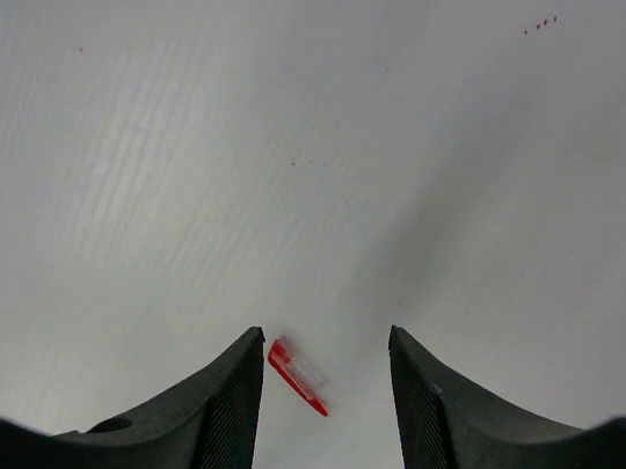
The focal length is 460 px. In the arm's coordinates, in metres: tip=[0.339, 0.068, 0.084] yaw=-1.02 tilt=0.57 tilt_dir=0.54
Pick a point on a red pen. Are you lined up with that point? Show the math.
Red pen: at (288, 364)
Going straight down, the gripper lands at: (324, 276)
Offset right in the image ≈ -0.020 m
Offset up in the image ≈ -0.048 m
Image right, in the arm's axes = (cos(yaw), sin(yaw)) = (cos(-1.02), sin(-1.02)) = (0.523, -0.852)
Image up, in the arm's axes = (-sin(yaw), cos(yaw)) = (0.852, 0.523)
Move = offset right × image right + offset up × image up = -0.020 × (0.523, -0.852) + (-0.048) × (0.852, 0.523) = (-0.051, -0.008) m
New position = tip + move = (0.339, 0.068) + (-0.051, -0.008) = (0.288, 0.060) m
Distance to move = √((-0.051)² + (-0.008)²) = 0.052 m
Lined up (within 0.02 m)? 0.052 ≥ 0.02, so no
